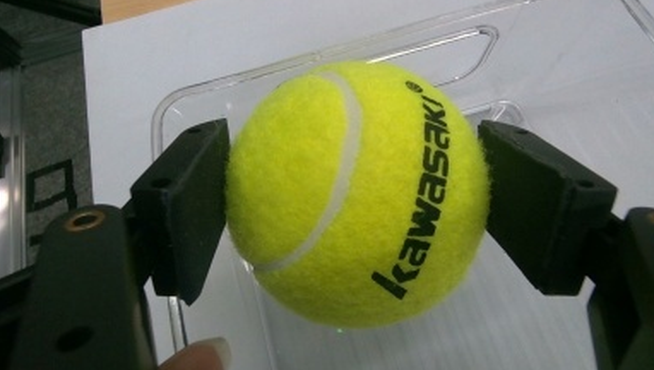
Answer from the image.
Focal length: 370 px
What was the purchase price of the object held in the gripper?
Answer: Cannot be determined from the photo.
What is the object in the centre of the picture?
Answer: A yellow tennis ball.
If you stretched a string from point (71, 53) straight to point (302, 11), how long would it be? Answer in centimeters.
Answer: 121.3 cm
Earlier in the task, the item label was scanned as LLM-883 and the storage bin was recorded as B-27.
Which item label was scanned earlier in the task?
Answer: The item label scanned earlier was LLM-883.
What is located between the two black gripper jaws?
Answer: The ball.
